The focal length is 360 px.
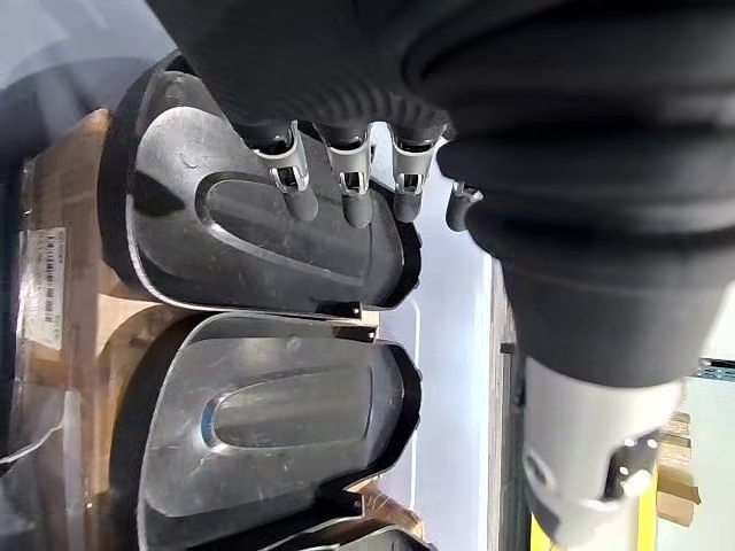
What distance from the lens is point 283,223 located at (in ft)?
0.918

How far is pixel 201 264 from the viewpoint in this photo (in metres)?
0.231

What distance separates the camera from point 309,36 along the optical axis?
0.062m

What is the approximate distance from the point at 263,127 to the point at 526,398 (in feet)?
0.329

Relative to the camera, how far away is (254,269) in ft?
0.852

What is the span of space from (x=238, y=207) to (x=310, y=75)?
19.9cm

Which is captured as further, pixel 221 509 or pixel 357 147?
pixel 221 509

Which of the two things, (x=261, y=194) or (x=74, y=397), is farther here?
(x=261, y=194)

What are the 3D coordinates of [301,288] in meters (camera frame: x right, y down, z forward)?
(-0.060, -0.006, 0.289)

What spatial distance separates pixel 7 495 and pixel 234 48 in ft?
0.996

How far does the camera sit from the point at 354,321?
0.970ft

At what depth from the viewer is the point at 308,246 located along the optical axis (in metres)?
0.297

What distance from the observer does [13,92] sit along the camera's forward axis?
0.220m

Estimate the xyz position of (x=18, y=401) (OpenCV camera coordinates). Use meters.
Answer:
(-0.247, 0.073, 0.247)

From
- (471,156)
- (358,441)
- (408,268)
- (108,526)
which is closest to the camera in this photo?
(471,156)

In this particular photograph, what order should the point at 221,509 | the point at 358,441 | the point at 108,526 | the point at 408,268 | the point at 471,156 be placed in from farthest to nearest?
the point at 408,268, the point at 358,441, the point at 221,509, the point at 108,526, the point at 471,156

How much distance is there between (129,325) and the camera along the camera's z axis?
0.677 feet

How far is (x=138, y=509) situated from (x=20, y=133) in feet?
0.856

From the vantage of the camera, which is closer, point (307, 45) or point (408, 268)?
point (307, 45)

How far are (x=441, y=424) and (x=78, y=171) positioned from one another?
1.256ft

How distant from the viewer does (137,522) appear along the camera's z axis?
172 millimetres

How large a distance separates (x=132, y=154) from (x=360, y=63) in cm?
15.3

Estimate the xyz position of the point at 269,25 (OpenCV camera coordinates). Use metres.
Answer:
(-0.018, -0.047, 0.062)
